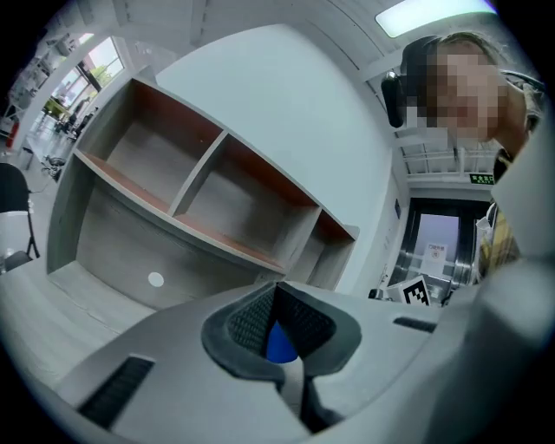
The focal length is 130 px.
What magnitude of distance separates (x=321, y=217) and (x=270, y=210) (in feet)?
0.589

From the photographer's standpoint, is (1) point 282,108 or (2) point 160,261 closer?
(2) point 160,261

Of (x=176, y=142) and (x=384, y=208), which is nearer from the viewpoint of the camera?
(x=176, y=142)

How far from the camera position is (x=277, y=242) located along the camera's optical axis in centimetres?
45.3

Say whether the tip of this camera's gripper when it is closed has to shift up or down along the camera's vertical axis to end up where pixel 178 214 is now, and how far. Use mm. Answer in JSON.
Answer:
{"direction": "up", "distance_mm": 68}

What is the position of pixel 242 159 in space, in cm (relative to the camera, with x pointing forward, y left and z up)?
(32.9, 9.5, 16.6)

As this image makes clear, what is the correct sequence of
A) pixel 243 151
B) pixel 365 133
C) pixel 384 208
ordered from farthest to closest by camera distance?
pixel 384 208, pixel 365 133, pixel 243 151

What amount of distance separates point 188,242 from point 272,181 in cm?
29.6

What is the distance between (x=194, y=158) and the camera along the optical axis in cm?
32.0

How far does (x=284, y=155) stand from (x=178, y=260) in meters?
0.499

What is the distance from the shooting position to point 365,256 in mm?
846

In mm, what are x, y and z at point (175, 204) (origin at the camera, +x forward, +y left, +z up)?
(206, 188, 32)

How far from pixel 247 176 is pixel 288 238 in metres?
0.238

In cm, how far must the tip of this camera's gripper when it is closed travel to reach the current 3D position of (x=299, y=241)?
26.1

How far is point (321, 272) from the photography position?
0.547 m

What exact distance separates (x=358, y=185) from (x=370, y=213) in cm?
26.1

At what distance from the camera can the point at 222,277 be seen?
0.389 meters

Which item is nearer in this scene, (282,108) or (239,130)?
(239,130)

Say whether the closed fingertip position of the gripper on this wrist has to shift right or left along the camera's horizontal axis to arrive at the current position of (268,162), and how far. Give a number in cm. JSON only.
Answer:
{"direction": "left", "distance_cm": 2.9}

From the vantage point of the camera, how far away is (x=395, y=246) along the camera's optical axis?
4.436ft

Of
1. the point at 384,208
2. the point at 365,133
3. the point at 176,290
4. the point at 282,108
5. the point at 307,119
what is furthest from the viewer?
the point at 384,208

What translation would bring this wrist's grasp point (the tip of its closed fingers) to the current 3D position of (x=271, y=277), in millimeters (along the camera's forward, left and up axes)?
(269, 25, -116)

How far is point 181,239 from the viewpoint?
0.324m

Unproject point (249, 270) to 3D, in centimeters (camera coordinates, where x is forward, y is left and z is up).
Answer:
(42.6, 9.6, -16.7)

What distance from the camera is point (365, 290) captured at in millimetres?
1026

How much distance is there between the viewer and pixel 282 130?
0.439m

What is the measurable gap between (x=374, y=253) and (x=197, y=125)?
1388mm
